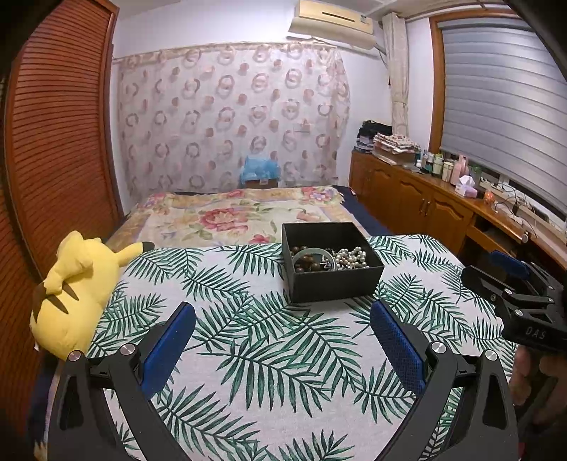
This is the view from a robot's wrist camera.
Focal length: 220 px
What's the range from the camera to the curtain at (x=229, y=117)?
=> ~175.2 cm
The bed at (x=241, y=216) — depth?
=> ~116.3 cm
Please compute the straight-line distance between the bed at (x=241, y=216) and the curtain at (x=229, y=117).
=> ~120.2 cm
Need depth of the spot at (x=292, y=386) from the camera.
=> ~19.1 cm
Is the separation between the spot at (x=275, y=217) and the camera under 70 cm?
=> no
How far does the camera sit from the spot at (x=153, y=319)?
=> ~24.7 cm
closer to camera: the spot at (x=378, y=324) or the spot at (x=137, y=165)?
=> the spot at (x=378, y=324)
